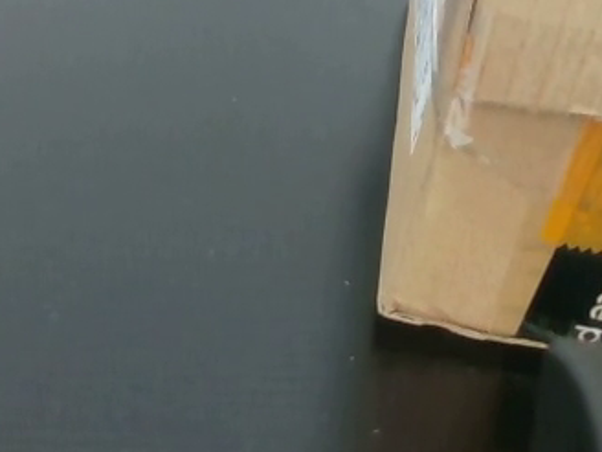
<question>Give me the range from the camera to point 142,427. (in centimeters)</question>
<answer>28.4 cm</answer>
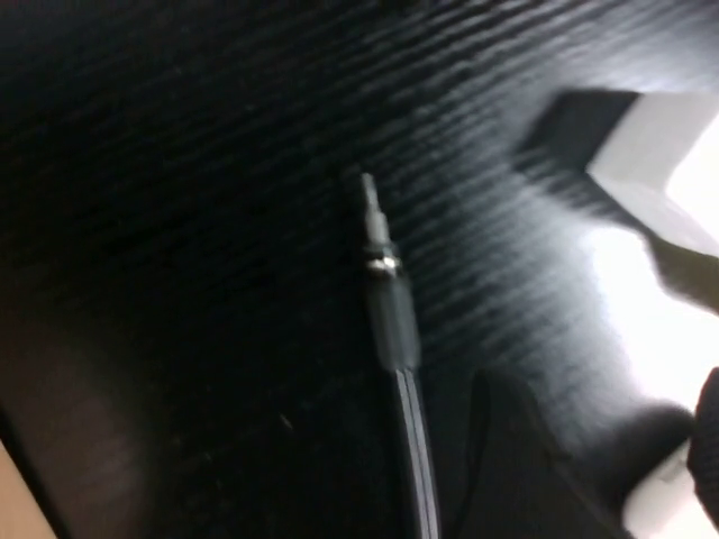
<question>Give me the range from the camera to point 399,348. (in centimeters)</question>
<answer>17.9 cm</answer>
